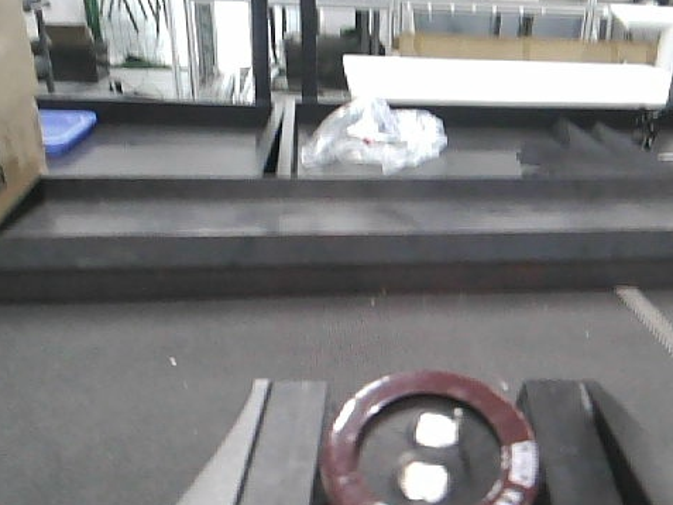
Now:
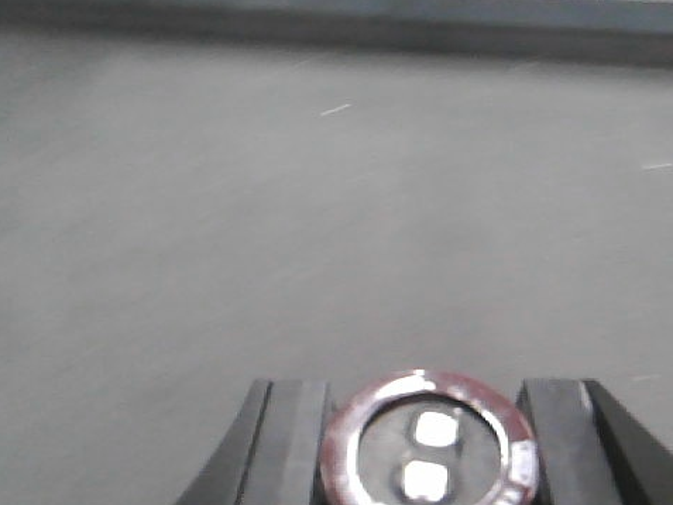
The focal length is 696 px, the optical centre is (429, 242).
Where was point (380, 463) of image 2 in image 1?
moved
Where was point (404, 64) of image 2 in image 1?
[253, 308]
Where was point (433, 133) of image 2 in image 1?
[282, 375]
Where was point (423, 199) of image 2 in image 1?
hidden
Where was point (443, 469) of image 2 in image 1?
moved
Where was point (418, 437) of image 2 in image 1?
moved
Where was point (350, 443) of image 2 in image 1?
moved
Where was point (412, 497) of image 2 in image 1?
moved
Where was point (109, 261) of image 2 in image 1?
out of view
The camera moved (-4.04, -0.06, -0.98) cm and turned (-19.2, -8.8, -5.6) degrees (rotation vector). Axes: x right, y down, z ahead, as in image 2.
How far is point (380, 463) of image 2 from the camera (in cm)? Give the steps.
Match in image 1: it moved, so can't triangulate
Depth by eye ≈ 9.0 cm
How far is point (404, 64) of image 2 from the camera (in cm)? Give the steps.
Match in image 1: (253, 308)
Lens distortion: small
Corrected for the turn = (253, 308) rotated by (19.2, 8.8, 5.6) degrees = (367, 60)
Shift in x = 367 − 404 = -37 px
Pixels from centre = 367 − 429 = -62 px
Depth = (focal length × move right − pixels from centre × move ahead) / shift = (696 × (-4.04) − (-62) × (-0.98)) / (-37) = (-2811.84 − 60.76) / (-37) = -2872.6 / (-37) = 77.6 cm
